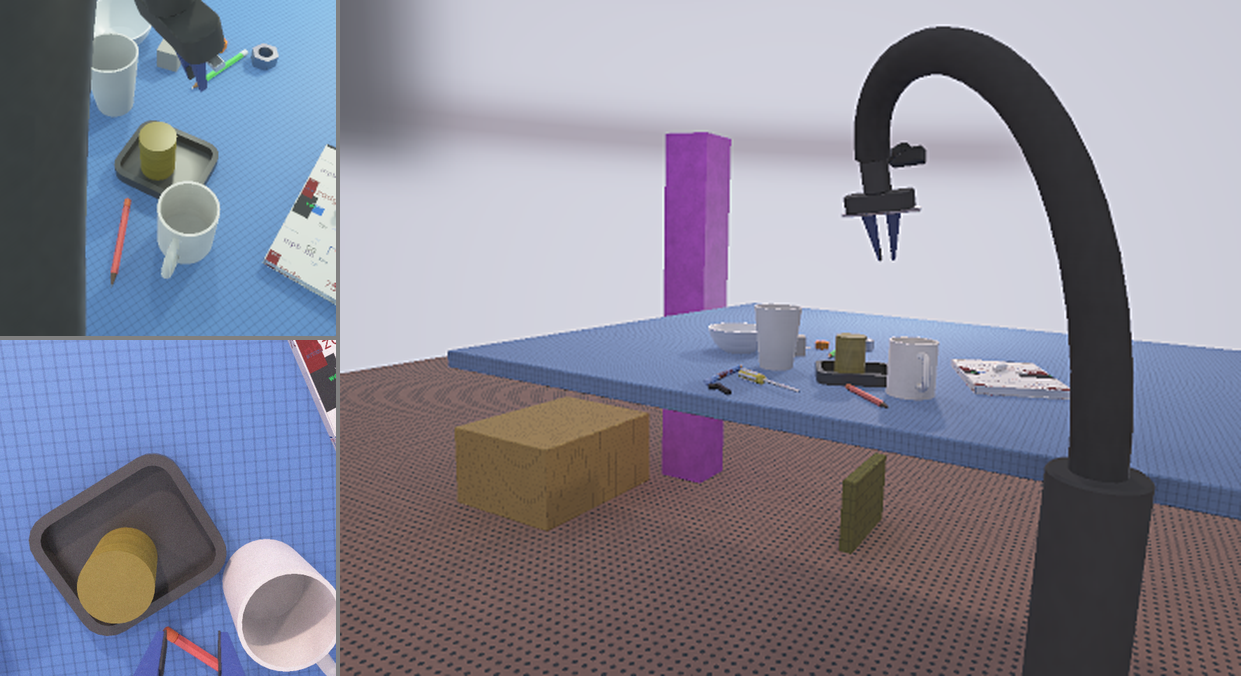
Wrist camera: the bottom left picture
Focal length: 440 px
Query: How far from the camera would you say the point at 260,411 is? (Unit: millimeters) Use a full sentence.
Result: The estimated depth of the point at 260,411 from the camera is 323mm.
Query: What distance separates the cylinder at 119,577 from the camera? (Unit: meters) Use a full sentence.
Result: The depth of the cylinder at 119,577 is 0.27m.
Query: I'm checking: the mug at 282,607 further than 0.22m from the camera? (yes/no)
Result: Yes
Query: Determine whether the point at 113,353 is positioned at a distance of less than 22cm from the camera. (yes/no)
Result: No
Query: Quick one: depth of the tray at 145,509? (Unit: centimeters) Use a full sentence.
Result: Looking through the camera, the tray at 145,509 is about 33cm away.
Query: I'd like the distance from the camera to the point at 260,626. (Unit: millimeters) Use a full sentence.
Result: The distance from the camera to the point at 260,626 is 333mm.
